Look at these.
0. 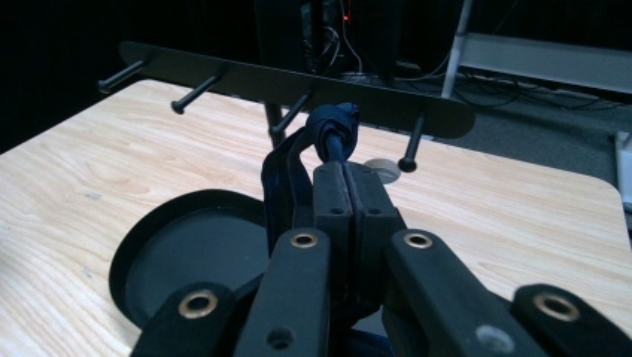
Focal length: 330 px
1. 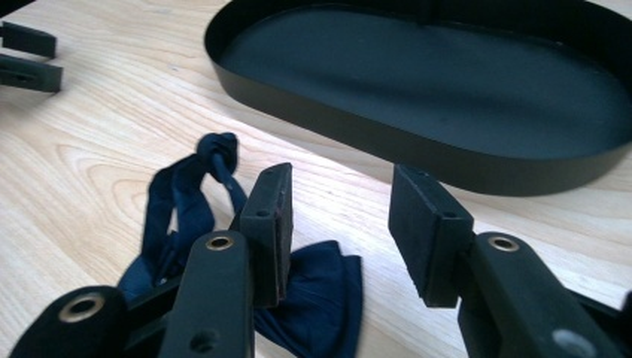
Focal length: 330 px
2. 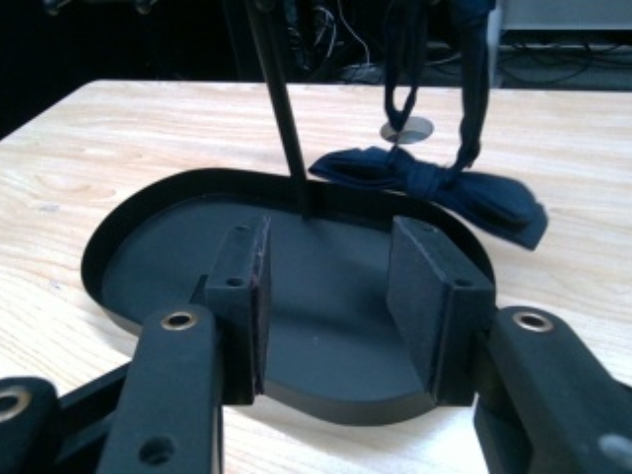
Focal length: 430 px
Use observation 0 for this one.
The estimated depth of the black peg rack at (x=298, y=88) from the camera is 191 mm.
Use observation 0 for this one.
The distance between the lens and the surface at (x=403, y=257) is 67 mm.
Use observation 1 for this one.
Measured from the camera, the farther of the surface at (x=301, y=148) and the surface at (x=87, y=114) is the surface at (x=87, y=114).
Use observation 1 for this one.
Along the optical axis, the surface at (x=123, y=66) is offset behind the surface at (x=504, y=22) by 64 mm.
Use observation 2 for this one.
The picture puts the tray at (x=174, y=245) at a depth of 347 mm.
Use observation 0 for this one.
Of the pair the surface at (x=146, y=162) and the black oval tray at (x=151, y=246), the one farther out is the surface at (x=146, y=162).
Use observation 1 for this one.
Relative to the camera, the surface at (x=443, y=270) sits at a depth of 76 mm.
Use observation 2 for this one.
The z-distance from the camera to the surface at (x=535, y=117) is 388 mm.
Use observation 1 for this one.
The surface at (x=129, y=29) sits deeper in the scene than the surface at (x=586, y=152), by 177 mm.
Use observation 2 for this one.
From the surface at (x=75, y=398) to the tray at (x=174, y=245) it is 297 mm.
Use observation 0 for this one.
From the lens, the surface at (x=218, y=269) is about 315 mm away.
